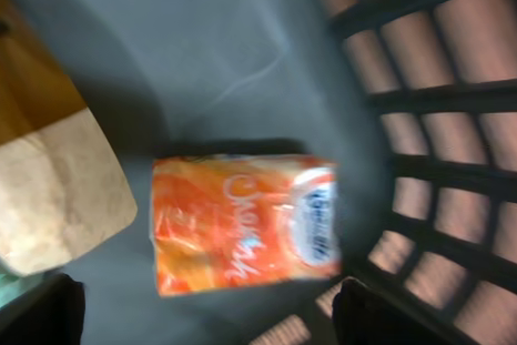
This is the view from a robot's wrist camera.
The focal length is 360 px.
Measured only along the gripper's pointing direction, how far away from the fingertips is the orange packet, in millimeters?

About 45mm.

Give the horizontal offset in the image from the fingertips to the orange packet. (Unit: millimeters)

15mm right.

